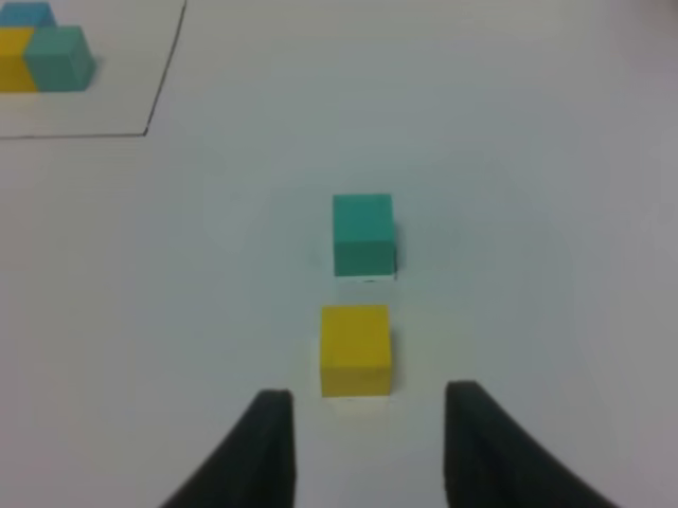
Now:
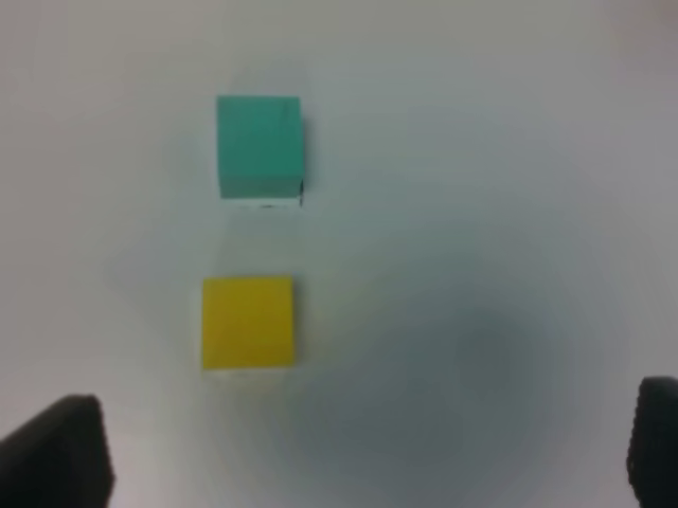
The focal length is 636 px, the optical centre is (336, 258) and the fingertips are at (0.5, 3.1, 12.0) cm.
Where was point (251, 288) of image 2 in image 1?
[357, 311]
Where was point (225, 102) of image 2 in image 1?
[338, 199]
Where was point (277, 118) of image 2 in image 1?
[374, 207]
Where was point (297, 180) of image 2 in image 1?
[389, 248]
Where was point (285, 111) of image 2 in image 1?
[381, 203]
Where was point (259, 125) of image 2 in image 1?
[362, 211]
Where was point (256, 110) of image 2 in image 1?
[360, 203]
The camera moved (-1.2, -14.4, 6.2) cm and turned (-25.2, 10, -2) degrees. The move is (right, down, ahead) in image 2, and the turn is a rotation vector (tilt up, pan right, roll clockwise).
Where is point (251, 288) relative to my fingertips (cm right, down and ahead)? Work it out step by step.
In image 1: (357, 311)
Lens distortion: small
Without the rotation = (357, 311) rotated by (25.2, -10, 2) degrees = (244, 18)
Shift in y = 18 - 288 = -270 px
Pixels from centre = 18 - 258 = -240 px
Depth = (focal length * move down - pixels from centre * move ahead) / shift = (636 * (-14.4) - (-240) * 6.2) / (-270) = (-9158.4 - (-1488)) / (-270) = -7670.4 / (-270) = 28.4 cm
Right of the camera = (x - centre x) * depth / focal length = (251 - 336) * 28.4 / 636 = -3.8 cm
Down from the camera = (y - centre y) * depth / focal length = (288 - 258) * 28.4 / 636 = 1.3 cm
From the fingertips = (right, down, depth) - fingertips = (-3.8, 1.3, 28.4) - (0.5, 3.1, 12.0) = (-4.3, -1.8, 16.4) cm
Between the fingers? no
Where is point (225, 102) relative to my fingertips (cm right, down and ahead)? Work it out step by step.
In image 1: (338, 199)
Lens distortion: small
Without the rotation = (338, 199) rotated by (25.2, -10, 2) degrees = (223, -123)
Shift in y = -123 - 102 = -225 px
Pixels from centre = -123 - 258 = -381 px
Depth = (focal length * move down - pixels from centre * move ahead) / shift = (636 * (-14.4) - (-381) * 6.2) / (-225) = (-9158.4 - (-2362.2)) / (-225) = -6796.2 / (-225) = 30.2 cm
Right of the camera = (x - centre x) * depth / focal length = (225 - 336) * 30.2 / 636 = -5.3 cm
Down from the camera = (y - centre y) * depth / focal length = (102 - 258) * 30.2 / 636 = -7.4 cm
From the fingertips = (right, down, depth) - fingertips = (-5.3, -7.4, 30.2) - (0.5, 3.1, 12.0) = (-5.8, -10.5, 18.2) cm
Between the fingers? no
